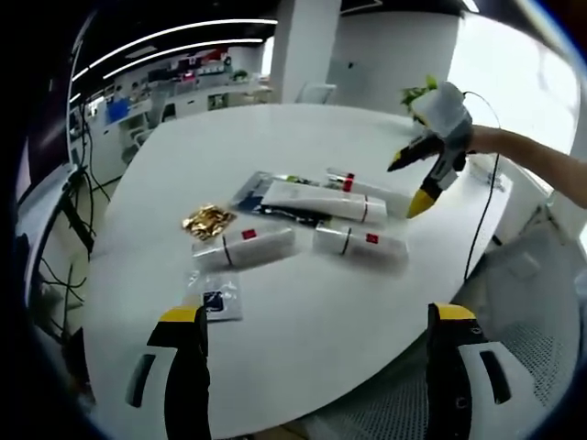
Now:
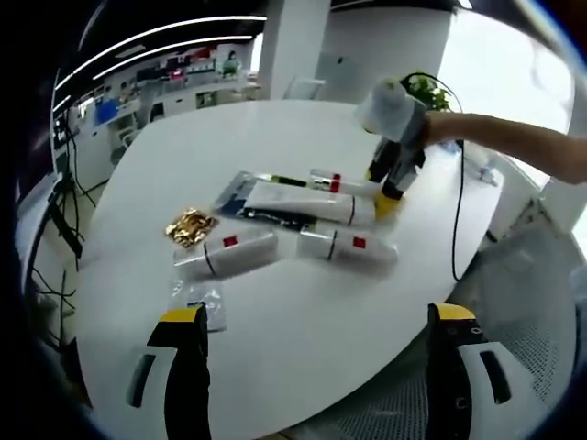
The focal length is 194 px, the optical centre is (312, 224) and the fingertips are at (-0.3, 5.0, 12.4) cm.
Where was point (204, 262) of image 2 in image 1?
[222, 253]
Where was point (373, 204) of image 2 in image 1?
[385, 204]
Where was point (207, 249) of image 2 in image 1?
[226, 241]
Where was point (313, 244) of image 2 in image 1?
[328, 239]
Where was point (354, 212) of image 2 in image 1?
[367, 210]
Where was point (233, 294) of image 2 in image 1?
[249, 285]
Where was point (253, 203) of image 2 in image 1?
[270, 200]
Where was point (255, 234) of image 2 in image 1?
[272, 228]
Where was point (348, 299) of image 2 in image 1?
[359, 294]
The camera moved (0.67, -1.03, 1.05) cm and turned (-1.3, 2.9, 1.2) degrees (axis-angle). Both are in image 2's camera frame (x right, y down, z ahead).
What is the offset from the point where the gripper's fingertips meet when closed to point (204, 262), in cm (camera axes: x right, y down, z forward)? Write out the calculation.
In image 1: (222, 253)
Lens distortion: too large to triangulate
Estimated depth ~ 18.0 cm
Right of the camera ~ -11.5 cm
Down from the camera ~ 4.1 cm
From the fingertips = (right, down, depth) - fingertips = (-11.5, 4.1, 18.0) - (-0.3, 5.0, 12.4) = (-11.2, -0.9, 5.6) cm
Is that point where the fingertips would close? no
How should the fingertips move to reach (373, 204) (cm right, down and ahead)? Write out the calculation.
In image 1: (385, 204)
Lens distortion: small
Without the rotation = (385, 204) rotated by (1.3, -2.9, -1.2) degrees = (374, 199)
Parallax in y = 199 - 204 = -5 px, too small to triangulate
Estimated depth ~ 28.3 cm
Right of the camera ~ 9.3 cm
Down from the camera ~ -3.0 cm
From the fingertips = (right, down, depth) - fingertips = (9.3, -3.0, 28.3) - (-0.3, 5.0, 12.4) = (9.6, -8.0, 15.9) cm
Is that point where the fingertips would close? no
